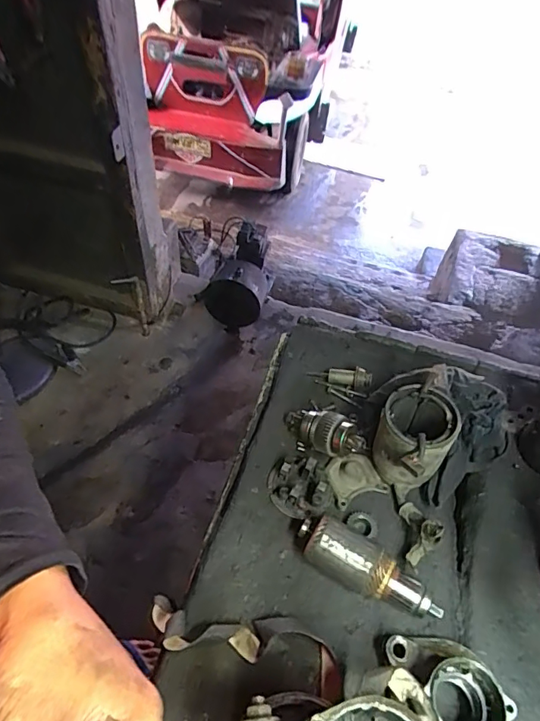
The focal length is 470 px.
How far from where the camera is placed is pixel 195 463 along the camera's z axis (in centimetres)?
149.6

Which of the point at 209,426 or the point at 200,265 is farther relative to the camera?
the point at 200,265

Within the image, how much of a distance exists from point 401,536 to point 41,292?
174.4 centimetres

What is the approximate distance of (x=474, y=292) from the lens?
2503mm

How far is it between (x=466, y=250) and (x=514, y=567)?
2.378 meters

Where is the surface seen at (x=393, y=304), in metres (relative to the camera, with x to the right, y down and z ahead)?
(0.630, -0.284, 2.422)

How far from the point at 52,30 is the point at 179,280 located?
1085 millimetres

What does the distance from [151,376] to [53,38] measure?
101.4 centimetres

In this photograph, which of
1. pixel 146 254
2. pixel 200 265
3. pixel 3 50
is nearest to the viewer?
pixel 3 50

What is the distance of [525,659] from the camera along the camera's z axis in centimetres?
47.9

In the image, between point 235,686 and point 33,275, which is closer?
point 235,686

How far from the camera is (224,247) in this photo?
2458 millimetres

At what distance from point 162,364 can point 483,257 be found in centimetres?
191.9

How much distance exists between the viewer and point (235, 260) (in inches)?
71.90

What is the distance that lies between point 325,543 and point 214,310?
1433mm

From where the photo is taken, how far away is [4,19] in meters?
1.068

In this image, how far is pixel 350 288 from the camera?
246.2cm

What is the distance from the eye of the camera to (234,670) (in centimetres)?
46.3

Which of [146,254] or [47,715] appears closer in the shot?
[47,715]

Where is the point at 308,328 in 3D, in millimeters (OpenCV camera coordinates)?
(61, -50, 751)

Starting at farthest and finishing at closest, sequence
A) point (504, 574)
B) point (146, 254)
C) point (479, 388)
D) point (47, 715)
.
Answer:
point (146, 254) > point (479, 388) > point (504, 574) > point (47, 715)

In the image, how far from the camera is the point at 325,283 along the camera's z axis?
8.019ft

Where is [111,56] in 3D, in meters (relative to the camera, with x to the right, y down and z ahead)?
(-0.378, -0.724, 1.128)
